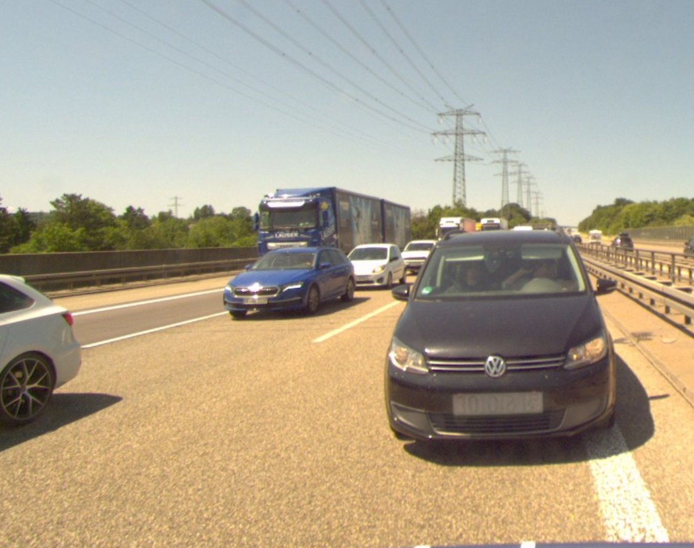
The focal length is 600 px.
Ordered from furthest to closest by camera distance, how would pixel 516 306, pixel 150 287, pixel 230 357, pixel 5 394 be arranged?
1. pixel 150 287
2. pixel 230 357
3. pixel 5 394
4. pixel 516 306

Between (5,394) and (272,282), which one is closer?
(5,394)

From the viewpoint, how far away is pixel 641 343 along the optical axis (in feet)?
25.4

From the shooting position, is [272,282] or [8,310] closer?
[8,310]

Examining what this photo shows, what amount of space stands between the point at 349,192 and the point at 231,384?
21.2 metres

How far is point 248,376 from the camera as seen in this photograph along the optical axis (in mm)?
8470

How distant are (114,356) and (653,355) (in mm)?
8192

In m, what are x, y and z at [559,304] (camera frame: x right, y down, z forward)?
(2.04, 0.31, 5.49)

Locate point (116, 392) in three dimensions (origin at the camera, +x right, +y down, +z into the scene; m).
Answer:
(-2.45, 1.35, 8.19)

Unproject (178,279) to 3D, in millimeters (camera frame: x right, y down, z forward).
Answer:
(-6750, 187, 30049)

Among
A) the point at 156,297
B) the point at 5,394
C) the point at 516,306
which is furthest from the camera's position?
the point at 156,297

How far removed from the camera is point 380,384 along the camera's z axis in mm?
4465

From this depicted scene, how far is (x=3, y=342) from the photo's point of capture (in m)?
6.37

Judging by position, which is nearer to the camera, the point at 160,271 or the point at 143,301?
the point at 143,301

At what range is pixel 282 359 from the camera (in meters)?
9.48

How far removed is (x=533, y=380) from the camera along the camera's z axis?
3.70 m

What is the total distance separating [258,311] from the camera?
1340 centimetres

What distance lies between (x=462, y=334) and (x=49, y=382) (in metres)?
4.19

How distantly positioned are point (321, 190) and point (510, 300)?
20.9m

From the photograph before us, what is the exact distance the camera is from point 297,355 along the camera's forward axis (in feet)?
31.7

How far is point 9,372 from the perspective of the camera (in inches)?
247

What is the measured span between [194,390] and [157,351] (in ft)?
10.7

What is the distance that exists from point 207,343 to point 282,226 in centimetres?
1534
